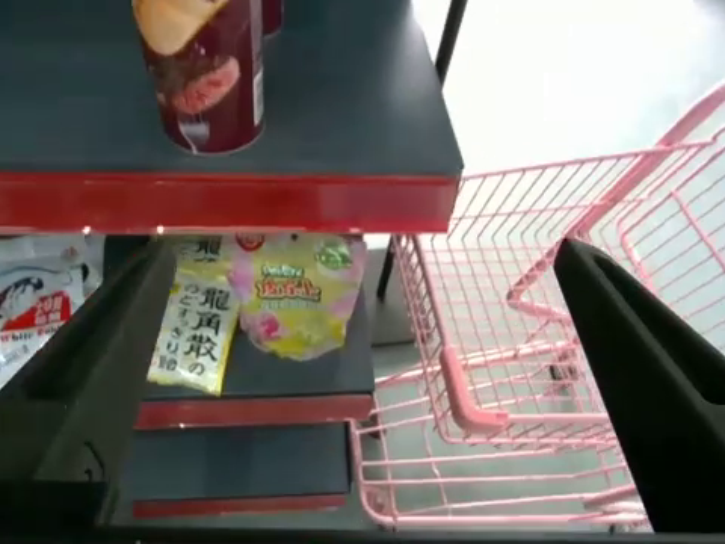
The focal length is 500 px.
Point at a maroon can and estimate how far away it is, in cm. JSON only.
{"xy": [200, 32], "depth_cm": 24.7}
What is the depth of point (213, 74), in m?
0.266
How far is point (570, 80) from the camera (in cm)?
212.4
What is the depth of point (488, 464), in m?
1.119
